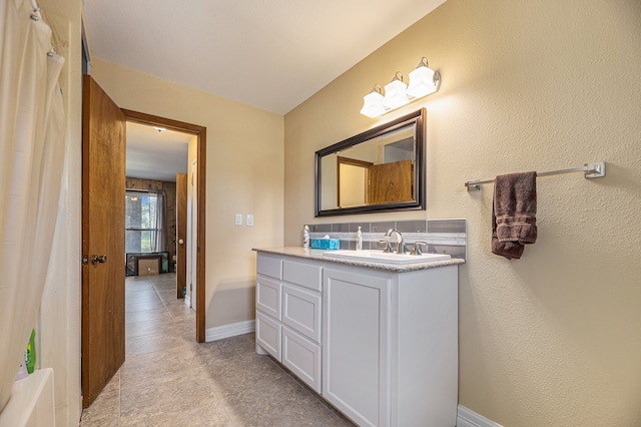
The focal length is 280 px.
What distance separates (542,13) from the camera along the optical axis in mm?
1221

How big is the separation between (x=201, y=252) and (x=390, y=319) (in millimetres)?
1993

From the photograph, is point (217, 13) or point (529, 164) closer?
point (529, 164)

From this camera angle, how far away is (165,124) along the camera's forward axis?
2.41 metres

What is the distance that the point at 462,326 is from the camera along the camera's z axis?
146cm

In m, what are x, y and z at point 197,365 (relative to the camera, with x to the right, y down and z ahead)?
(-0.95, 1.17, 2.14)

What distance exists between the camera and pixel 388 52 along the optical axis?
6.27 feet

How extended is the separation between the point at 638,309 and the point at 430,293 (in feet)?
2.28

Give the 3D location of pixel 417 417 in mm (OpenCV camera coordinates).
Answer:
(436, 920, 1247)

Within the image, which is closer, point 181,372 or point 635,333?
point 635,333

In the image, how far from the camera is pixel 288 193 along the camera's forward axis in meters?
3.01

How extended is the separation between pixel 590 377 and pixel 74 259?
8.14ft

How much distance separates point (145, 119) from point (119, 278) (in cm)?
129

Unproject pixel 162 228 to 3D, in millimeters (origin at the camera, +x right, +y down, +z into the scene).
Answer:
(-3870, 356, 6781)

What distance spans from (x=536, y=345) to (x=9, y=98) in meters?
2.08

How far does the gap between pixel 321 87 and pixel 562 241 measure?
212 centimetres

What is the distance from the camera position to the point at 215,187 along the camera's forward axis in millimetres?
2668

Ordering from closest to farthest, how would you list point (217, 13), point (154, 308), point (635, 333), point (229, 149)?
1. point (635, 333)
2. point (217, 13)
3. point (229, 149)
4. point (154, 308)

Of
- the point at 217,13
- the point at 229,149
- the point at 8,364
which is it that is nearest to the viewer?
the point at 8,364

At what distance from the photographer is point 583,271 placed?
1103 mm

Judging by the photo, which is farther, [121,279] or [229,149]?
[229,149]

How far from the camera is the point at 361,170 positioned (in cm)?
211

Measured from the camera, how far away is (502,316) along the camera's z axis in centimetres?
132
